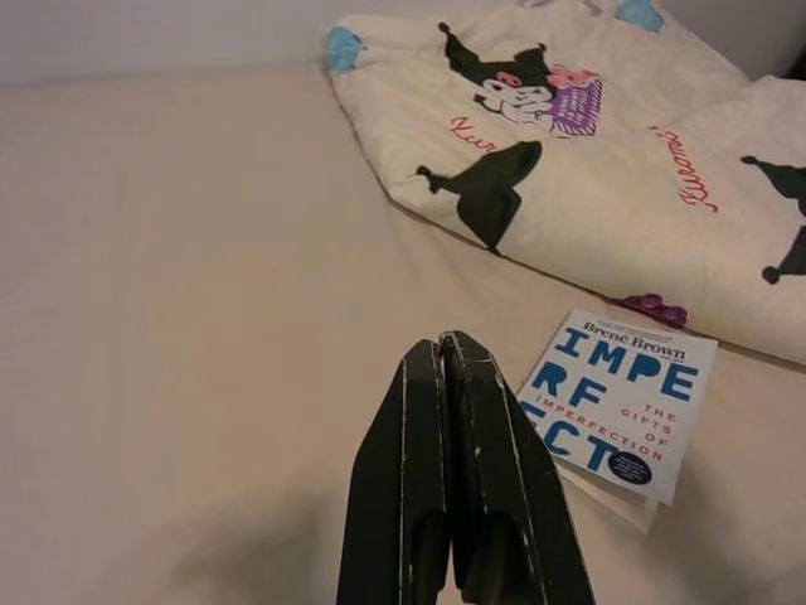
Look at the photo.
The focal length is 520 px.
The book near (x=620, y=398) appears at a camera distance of 46.4 centimeters.
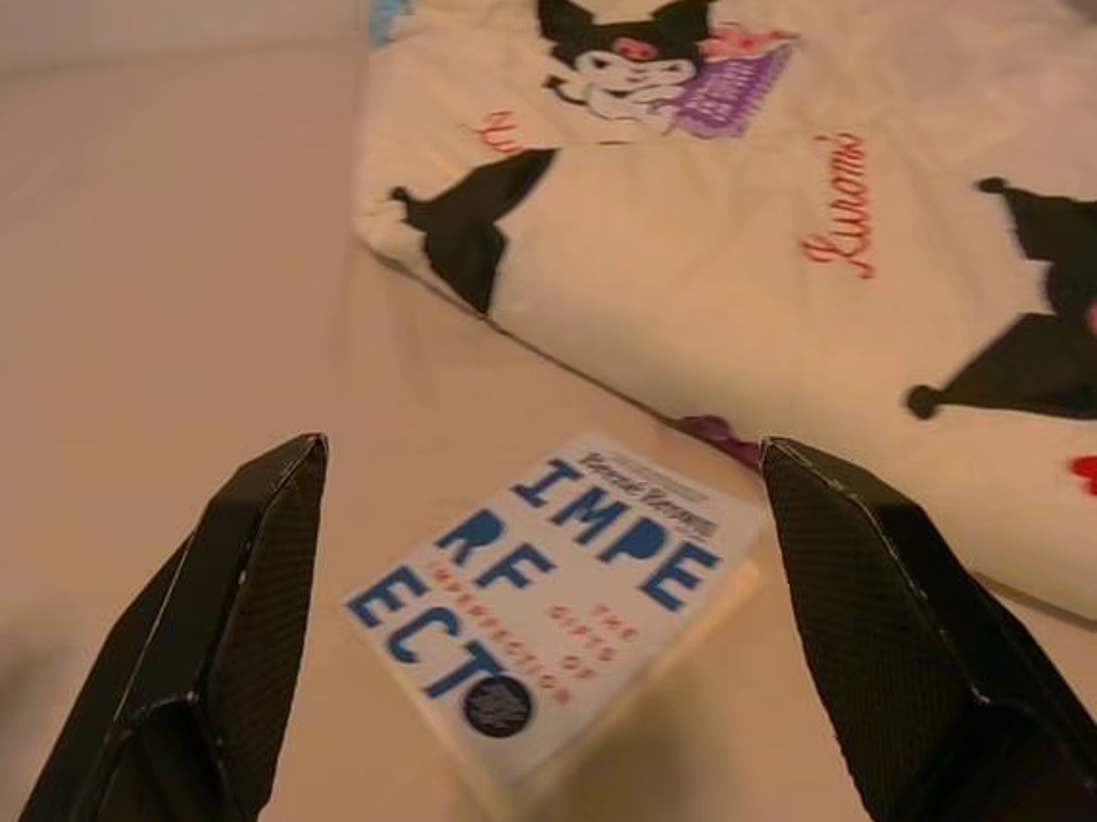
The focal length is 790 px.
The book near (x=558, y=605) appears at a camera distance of 40.3 centimeters.
